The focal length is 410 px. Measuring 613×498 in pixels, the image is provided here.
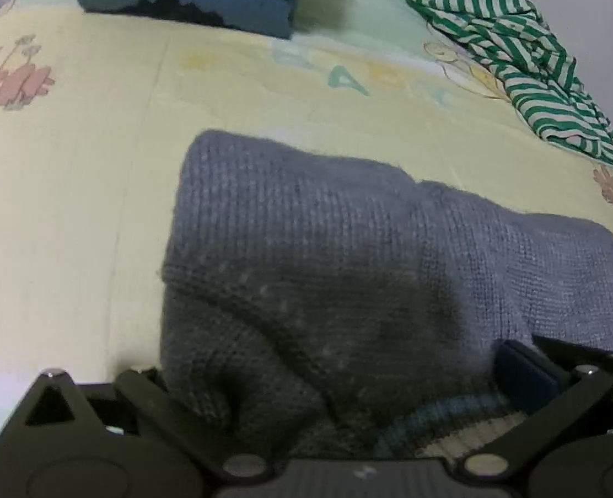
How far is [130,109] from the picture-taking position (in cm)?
22.4

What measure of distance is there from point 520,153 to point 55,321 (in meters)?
0.359

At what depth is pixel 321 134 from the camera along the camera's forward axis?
0.839 ft

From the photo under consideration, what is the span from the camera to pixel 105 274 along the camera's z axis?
16.2cm

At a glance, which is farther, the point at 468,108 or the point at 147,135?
the point at 468,108

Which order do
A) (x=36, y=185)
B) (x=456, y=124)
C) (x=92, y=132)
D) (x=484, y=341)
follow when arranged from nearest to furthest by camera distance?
(x=484, y=341)
(x=36, y=185)
(x=92, y=132)
(x=456, y=124)

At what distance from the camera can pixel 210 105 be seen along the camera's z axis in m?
0.244

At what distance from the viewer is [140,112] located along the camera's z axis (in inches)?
8.81

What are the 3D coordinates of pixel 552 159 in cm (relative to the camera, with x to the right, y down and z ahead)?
(23.5, -8.8, 34.0)

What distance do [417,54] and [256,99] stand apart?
215 millimetres

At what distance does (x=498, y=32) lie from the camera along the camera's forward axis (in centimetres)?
40.0

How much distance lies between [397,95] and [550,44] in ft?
0.819

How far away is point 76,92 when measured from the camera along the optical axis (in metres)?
0.220

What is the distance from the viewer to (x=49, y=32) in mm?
250

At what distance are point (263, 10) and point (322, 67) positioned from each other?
0.069 meters

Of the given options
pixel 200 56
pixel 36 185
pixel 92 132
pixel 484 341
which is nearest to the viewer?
pixel 484 341

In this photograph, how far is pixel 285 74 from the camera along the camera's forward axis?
28.9 centimetres

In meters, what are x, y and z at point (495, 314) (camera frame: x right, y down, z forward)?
(0.070, 0.025, 0.140)

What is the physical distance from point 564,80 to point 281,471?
0.522 meters

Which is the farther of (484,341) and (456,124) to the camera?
(456,124)

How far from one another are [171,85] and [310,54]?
128mm

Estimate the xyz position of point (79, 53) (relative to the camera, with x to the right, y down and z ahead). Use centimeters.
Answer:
(-17.1, -13.9, 24.2)

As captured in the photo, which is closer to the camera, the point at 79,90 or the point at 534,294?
the point at 534,294
